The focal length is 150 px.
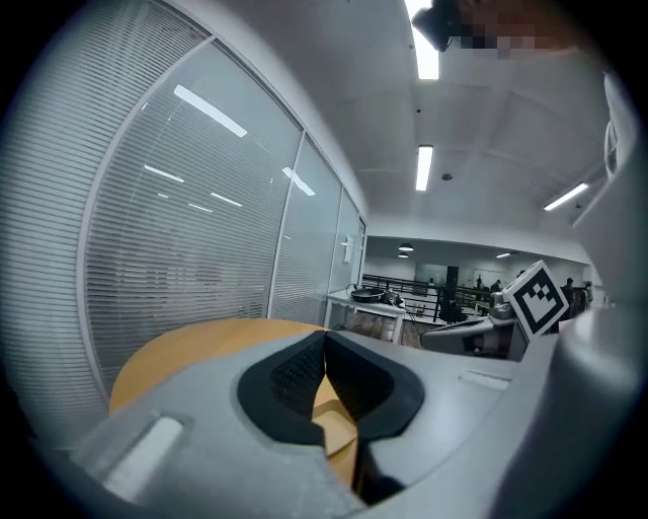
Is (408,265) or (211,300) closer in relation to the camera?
(211,300)

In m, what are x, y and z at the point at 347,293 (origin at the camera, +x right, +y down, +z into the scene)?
(0.362, 0.576, 2.391)

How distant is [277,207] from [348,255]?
1.935m

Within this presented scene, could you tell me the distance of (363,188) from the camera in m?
3.415

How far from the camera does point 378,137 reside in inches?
92.58

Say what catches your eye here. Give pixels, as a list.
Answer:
- container (334, 424)

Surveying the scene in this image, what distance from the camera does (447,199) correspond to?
3.358m

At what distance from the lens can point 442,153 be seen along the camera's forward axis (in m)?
2.304

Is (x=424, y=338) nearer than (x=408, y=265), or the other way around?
(x=424, y=338)

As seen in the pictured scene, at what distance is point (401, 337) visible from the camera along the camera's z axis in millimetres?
2650

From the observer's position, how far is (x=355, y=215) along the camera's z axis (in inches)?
118.60

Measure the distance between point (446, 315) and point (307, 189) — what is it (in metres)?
3.776

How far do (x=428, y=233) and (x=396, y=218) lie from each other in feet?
3.145

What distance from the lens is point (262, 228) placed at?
1.013m

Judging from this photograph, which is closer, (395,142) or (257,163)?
(257,163)

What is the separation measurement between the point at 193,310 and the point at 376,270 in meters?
5.842

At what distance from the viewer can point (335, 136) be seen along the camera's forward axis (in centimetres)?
185.6

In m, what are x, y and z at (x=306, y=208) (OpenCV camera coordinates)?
(-0.185, -0.484, 1.453)
